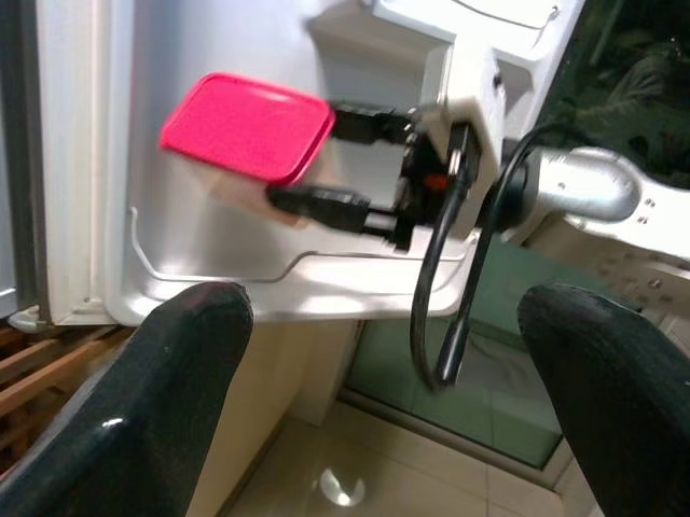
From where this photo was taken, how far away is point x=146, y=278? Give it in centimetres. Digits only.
30.2
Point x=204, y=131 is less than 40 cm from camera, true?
Yes
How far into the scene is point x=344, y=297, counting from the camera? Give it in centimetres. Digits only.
38.0
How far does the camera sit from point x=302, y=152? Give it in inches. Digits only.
10.0
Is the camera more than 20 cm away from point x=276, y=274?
Yes
